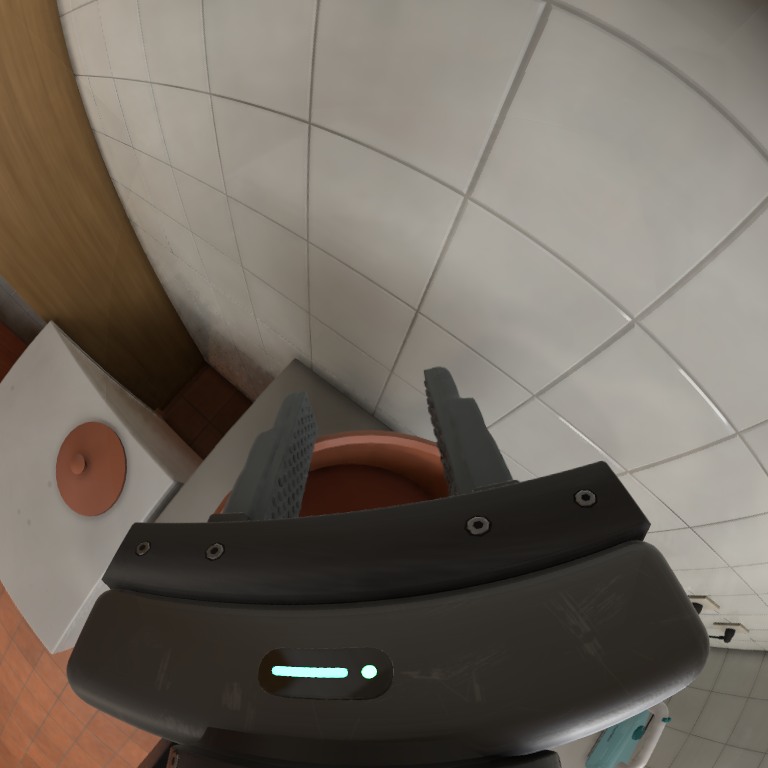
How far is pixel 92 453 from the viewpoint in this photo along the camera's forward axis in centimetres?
52.2

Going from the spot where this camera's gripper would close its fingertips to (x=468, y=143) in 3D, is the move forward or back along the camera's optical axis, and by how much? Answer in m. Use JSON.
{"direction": "forward", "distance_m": 0.034}

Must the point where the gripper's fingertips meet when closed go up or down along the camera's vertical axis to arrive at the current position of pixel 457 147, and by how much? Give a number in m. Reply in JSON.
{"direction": "up", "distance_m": 0.162}

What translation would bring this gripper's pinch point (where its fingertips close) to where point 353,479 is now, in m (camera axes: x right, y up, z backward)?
(-0.021, -0.079, -0.159)

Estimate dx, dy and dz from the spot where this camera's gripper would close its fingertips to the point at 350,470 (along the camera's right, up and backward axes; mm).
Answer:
(-24, -72, -162)

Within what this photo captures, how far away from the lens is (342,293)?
0.415 metres

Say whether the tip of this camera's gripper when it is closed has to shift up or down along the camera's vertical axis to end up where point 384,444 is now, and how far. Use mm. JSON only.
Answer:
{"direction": "down", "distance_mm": 28}

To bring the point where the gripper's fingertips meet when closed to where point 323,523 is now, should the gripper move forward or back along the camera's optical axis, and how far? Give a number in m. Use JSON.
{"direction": "back", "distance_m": 0.089}

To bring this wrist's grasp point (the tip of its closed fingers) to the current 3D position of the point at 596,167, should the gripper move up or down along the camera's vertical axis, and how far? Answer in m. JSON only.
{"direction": "up", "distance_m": 0.130}

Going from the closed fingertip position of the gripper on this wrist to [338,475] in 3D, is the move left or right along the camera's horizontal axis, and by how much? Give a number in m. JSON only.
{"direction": "left", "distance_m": 0.034}

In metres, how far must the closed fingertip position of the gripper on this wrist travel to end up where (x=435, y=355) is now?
0.257

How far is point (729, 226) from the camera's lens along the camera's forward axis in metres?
0.114

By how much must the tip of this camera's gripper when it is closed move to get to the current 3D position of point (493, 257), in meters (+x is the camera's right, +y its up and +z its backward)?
(0.090, 0.103, -0.097)

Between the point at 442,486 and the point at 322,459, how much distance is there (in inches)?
3.95

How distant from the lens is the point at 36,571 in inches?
16.13

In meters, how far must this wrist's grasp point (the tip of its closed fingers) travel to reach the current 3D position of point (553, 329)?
0.190

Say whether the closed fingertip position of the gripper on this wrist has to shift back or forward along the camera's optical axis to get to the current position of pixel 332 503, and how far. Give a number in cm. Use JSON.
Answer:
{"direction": "forward", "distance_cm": 14.8}

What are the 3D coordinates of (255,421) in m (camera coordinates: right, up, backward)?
(-0.237, -0.069, -0.622)

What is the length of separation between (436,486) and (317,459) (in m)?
0.102

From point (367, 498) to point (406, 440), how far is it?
0.144 meters
